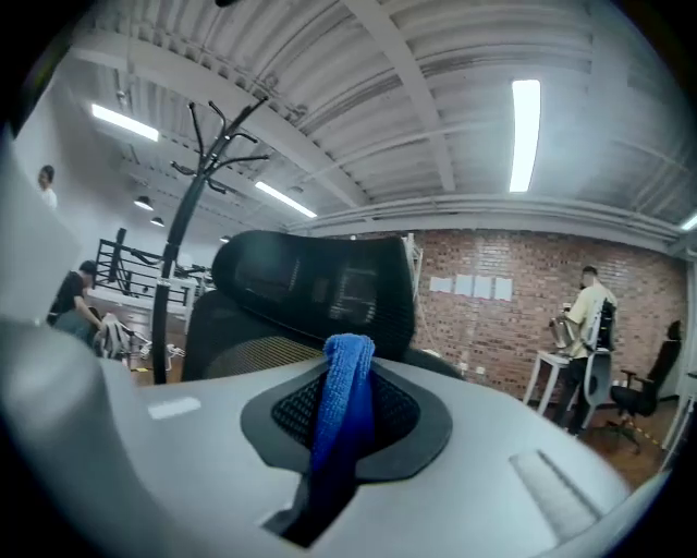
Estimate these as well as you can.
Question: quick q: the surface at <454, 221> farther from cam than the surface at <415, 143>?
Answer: yep

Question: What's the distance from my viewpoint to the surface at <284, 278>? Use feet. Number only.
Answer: 0.8

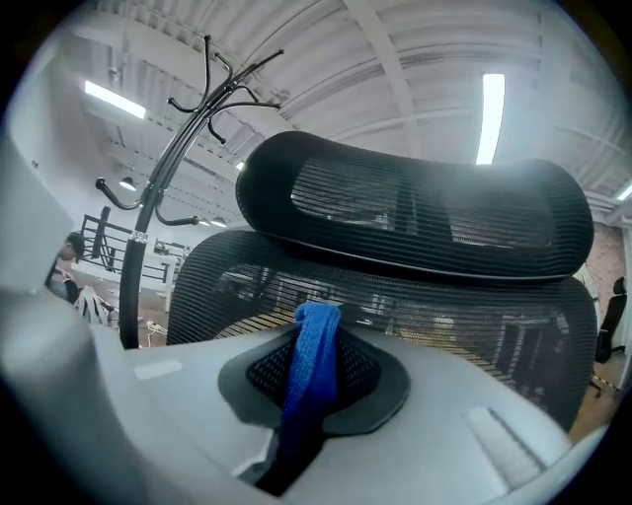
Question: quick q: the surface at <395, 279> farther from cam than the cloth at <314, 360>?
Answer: yep

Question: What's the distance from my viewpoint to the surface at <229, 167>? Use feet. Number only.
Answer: 9.9

